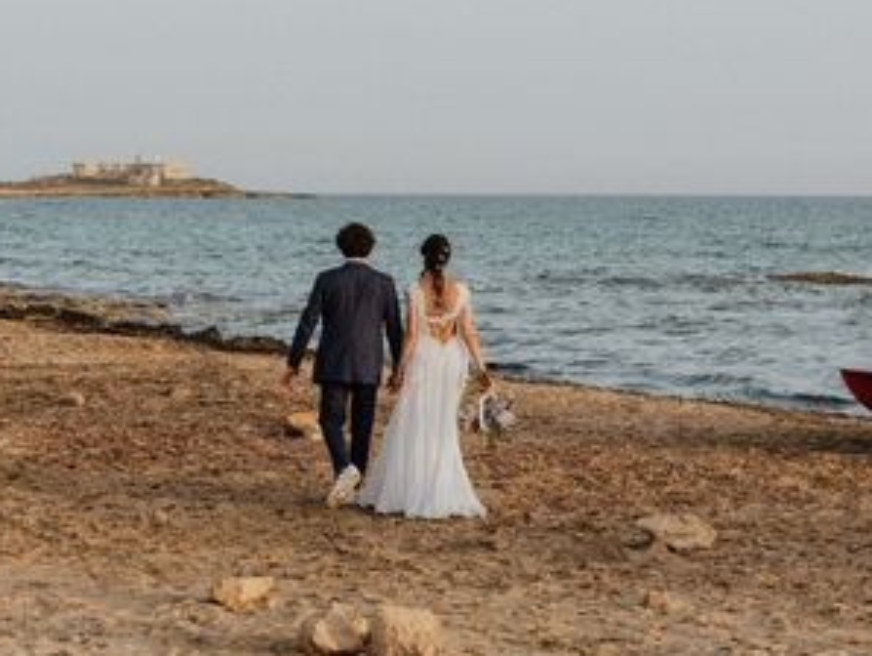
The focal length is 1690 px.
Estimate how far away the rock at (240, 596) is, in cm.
857.0
